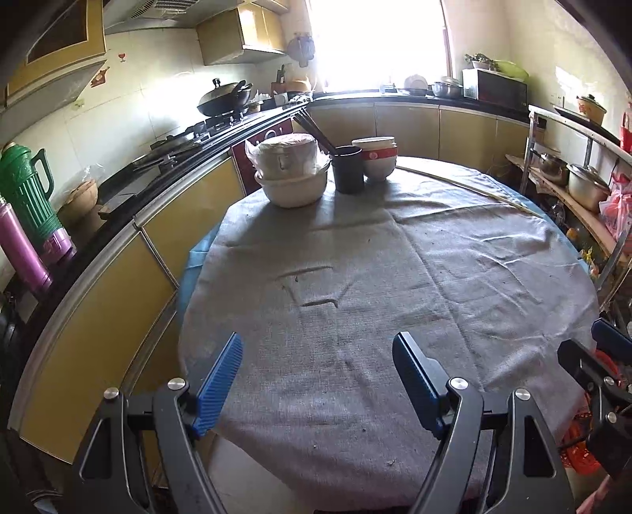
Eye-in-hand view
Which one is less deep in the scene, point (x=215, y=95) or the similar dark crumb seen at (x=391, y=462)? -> I'd say the similar dark crumb seen at (x=391, y=462).
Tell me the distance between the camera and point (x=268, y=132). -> 0.921 m, roughly.
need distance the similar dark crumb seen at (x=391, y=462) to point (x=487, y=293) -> I'd say 0.270 m.
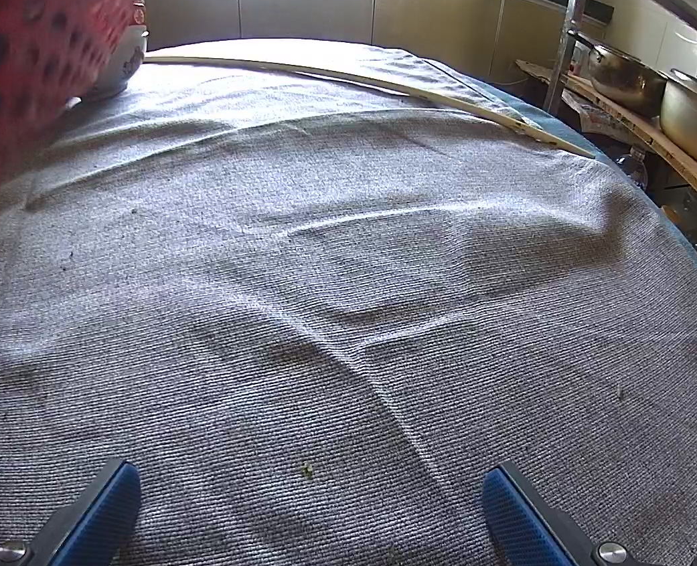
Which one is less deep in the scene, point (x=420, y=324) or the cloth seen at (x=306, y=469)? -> I'd say the cloth seen at (x=306, y=469).
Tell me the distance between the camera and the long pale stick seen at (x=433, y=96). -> 0.326 m, roughly.
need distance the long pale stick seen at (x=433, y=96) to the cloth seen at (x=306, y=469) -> I'd say 0.318 m.
